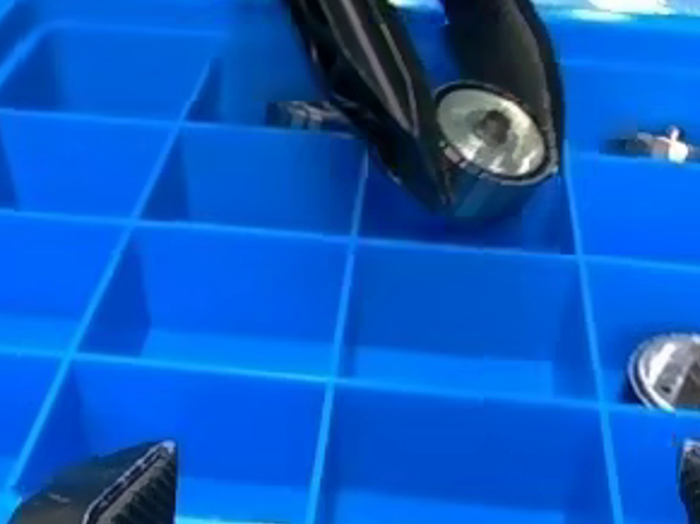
From the lens, the point at column 549, row 118 is about 24.0 centimeters away.
The distance between the camera and the point at column 49, row 18 comes out to 29.7 centimeters.
The point at column 342, row 46 lies at roughly 22.7 centimeters from the camera.
Depth-wise, of the point at column 270, row 443 and the point at column 390, row 342, the nearer is the point at column 270, row 443.
The camera is separated from the point at column 75, row 222 by 23.0 centimeters.
The distance between the lens and the point at column 477, row 368 is 23.7 centimeters.
